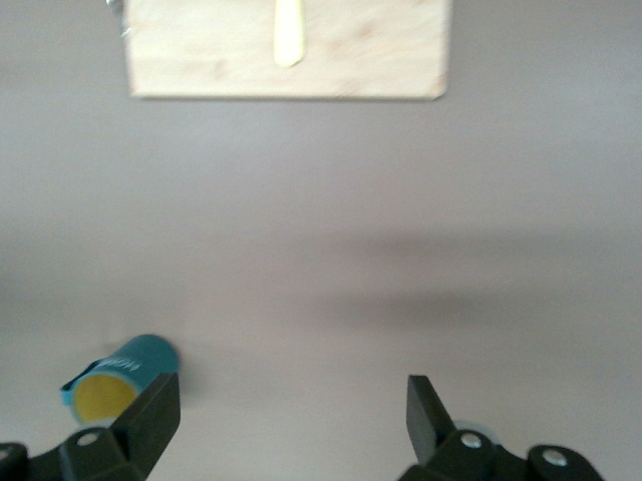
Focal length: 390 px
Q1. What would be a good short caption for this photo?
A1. Gripper above a tipped cup and board

Q2. Guess how far the point at x=465, y=436 is from the lens. I need it in millimetres.
A2. 105 mm

Q3. Depth to the cup @ x=116, y=376, please. I need it in millimetres.
A3. 407 mm

Q4. If I'm looking through this camera, how far away is the point at x=191, y=194? I need it in millimetres.
A4. 454 mm

Q5. What's the depth to the point at x=185, y=160? I need it in millimetres.
A5. 445 mm

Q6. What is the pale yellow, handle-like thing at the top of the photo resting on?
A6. Board

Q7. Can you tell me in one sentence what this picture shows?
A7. A robot gripper's two black fingers reach over a pale grey surface with a blue cup lying on its side at the lower left and a light wooden board at the top.

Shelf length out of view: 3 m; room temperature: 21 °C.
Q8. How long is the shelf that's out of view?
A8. The shelf is 3 m long.

